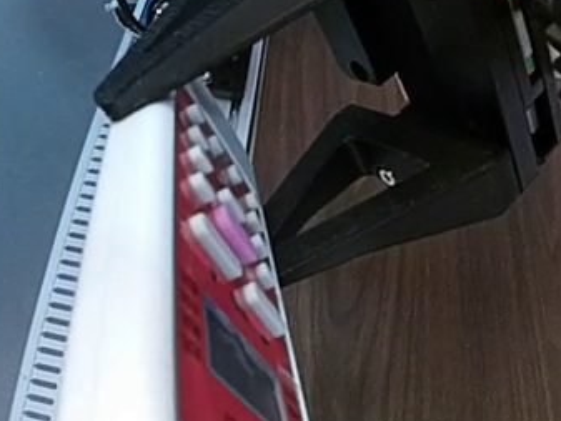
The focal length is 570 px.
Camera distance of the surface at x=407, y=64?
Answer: Approximately 15.3 cm
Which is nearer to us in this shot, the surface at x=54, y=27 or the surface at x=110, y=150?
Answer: The surface at x=110, y=150
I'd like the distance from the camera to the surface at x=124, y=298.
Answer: Approximately 7.0 cm
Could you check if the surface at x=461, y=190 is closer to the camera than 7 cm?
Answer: No
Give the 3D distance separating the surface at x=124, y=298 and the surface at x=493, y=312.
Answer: Approximately 41.0 cm
